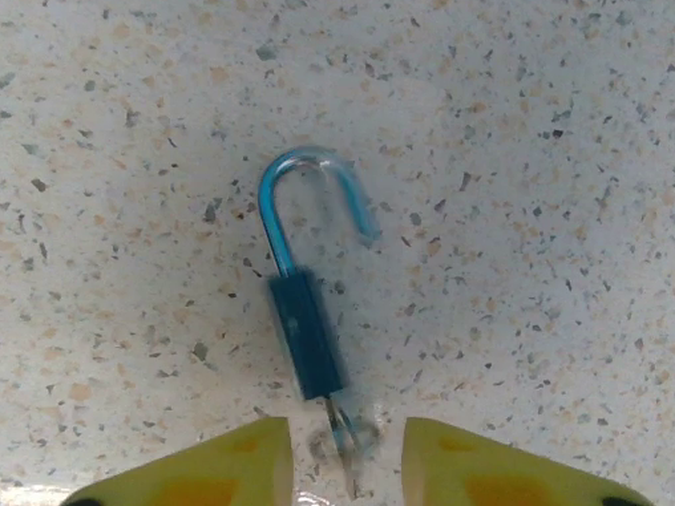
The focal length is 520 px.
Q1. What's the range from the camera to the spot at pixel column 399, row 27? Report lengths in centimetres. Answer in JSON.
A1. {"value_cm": 11.8}

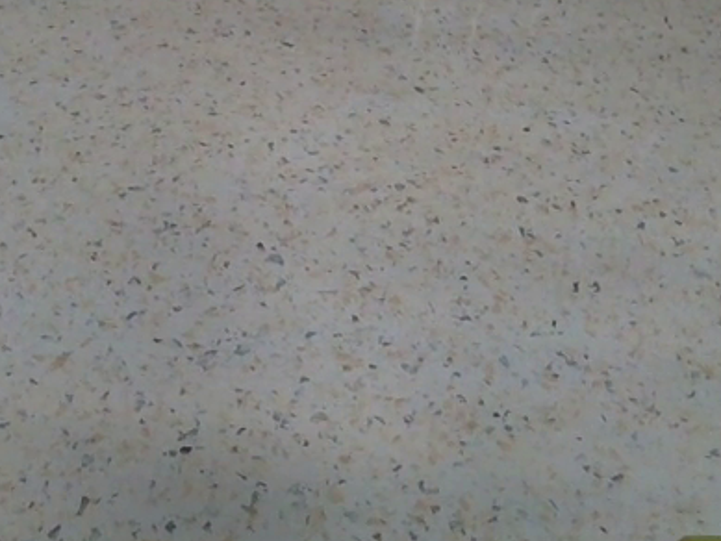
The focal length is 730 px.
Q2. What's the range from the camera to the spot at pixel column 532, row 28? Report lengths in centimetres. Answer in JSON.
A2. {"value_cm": 33.6}

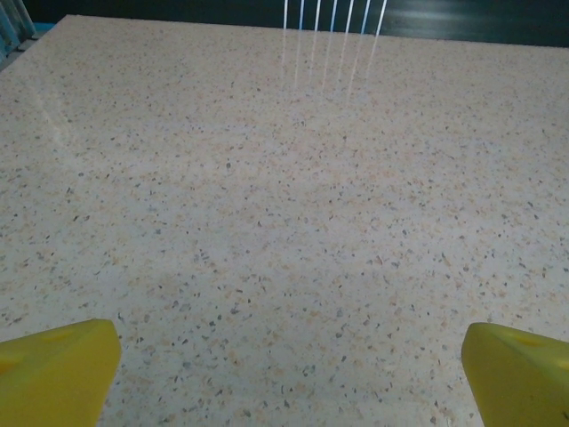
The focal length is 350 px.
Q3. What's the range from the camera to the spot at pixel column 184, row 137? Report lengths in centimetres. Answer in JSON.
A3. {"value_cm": 26.6}

